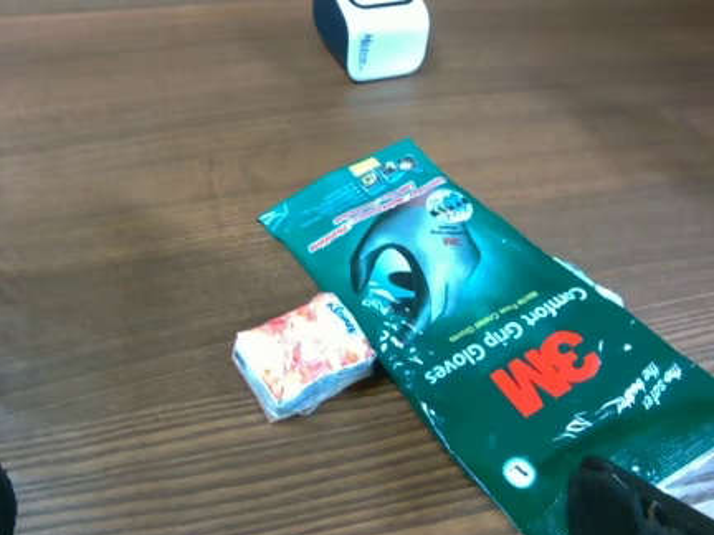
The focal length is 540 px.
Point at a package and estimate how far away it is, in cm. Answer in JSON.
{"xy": [303, 355], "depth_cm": 30.6}
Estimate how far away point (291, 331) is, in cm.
31.5
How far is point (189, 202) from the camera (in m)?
0.418
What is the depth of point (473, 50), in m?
0.592
